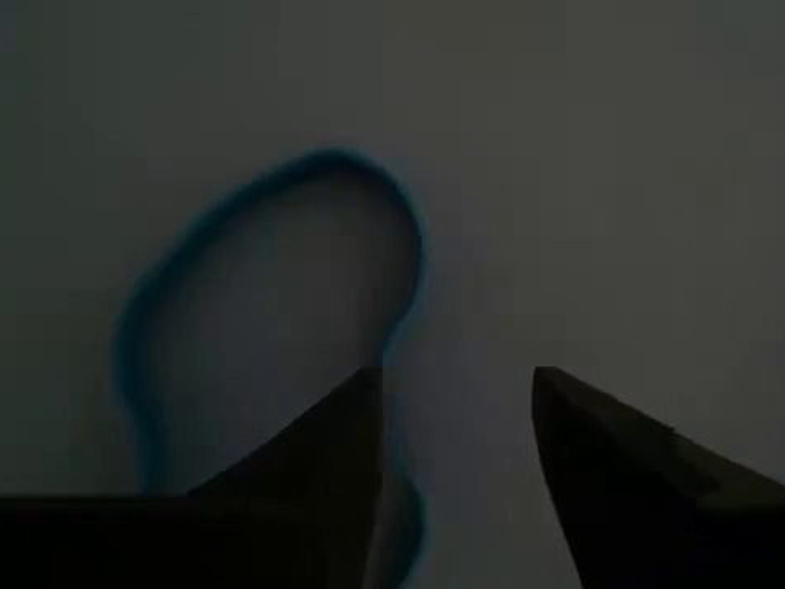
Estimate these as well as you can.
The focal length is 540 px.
Q1. Along the approach axis only, how far from the fingertips to the blue strip? A rough figure will do. Spell it out.
A1. Four centimetres

Q2. Which side would I find the blue strip on relative to my fingers, left or right?
A2. Left

Q3. How far should the fingers shift up or down, in the wrist frame, to be in line with the blue strip? A rough figure will do. Spell it out.
A3. Up four centimetres

